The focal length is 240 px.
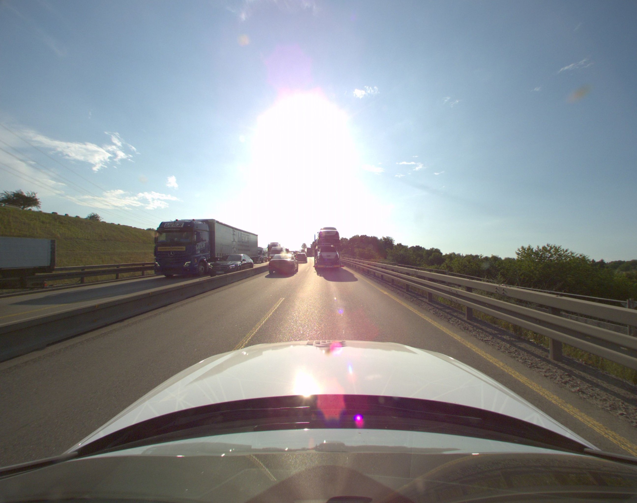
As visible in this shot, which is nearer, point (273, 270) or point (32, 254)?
point (32, 254)

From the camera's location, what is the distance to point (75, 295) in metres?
8.85

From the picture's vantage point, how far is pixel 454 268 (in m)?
34.4

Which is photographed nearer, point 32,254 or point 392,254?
point 32,254

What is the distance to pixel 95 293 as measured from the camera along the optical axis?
9.41m

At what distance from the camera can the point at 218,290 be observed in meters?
9.87

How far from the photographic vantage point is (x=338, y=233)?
943 inches

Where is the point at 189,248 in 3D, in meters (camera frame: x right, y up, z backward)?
(-8.29, 0.12, -14.86)

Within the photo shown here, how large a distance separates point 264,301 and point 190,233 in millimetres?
12467

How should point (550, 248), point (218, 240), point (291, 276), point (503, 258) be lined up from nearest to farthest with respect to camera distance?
point (291, 276) < point (218, 240) < point (503, 258) < point (550, 248)

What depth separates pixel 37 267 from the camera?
22.9 ft

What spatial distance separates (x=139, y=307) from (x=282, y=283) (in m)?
6.61

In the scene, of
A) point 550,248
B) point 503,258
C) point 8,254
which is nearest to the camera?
point 8,254

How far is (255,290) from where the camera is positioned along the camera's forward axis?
9.85m

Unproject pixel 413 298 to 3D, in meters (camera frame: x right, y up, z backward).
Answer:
(2.97, -1.56, -7.77)

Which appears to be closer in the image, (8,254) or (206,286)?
(8,254)

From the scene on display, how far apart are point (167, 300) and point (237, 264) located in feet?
28.6

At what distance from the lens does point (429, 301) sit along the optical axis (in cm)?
731

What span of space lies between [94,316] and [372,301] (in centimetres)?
665

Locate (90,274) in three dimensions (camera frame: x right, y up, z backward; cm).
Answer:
(-1174, -122, -1205)

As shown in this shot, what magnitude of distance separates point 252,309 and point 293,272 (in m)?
10.5

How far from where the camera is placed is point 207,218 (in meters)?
17.4

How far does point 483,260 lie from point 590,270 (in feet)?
46.1
